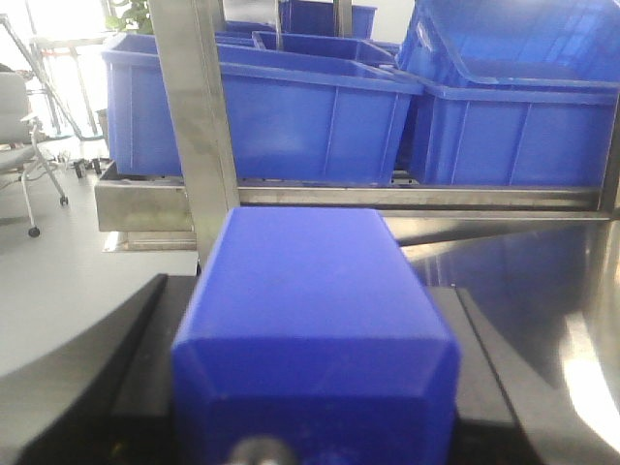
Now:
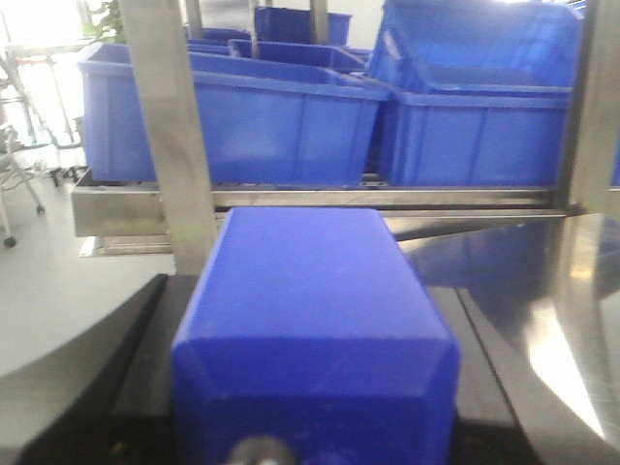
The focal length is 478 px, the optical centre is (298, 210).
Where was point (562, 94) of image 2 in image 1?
[608, 89]
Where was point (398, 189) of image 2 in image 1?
[431, 188]
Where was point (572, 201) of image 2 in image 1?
[617, 204]
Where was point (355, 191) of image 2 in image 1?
[385, 189]
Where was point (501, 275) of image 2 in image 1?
[543, 281]
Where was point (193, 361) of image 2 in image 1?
on the gripper
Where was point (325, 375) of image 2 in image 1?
moved
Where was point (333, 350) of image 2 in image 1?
moved
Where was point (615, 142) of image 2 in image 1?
out of view
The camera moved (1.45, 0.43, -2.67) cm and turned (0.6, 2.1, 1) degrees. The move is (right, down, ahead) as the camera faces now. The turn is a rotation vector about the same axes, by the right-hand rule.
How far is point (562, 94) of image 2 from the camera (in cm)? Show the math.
Match in image 1: (608, 89)
Lens distortion: small
Corrected for the turn = (608, 89) rotated by (-0.6, -2.1, -1) degrees = (581, 92)
Parallax in x = 581 - 562 = 19 px
Pixels from centre = 581 - 298 = 283 px
Depth = (focal length · move right - pixels from centre · move ahead) / parallax = (478 · 1.45 - 283 · (-2.67)) / 19 = (693.1 - (-755.61)) / 19 = 1448.71 / 19 = 76.2 cm
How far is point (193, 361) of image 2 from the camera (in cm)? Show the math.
Match in image 1: it moves with the camera, so can't triangulate
Depth by eye ≈ 6.9 cm
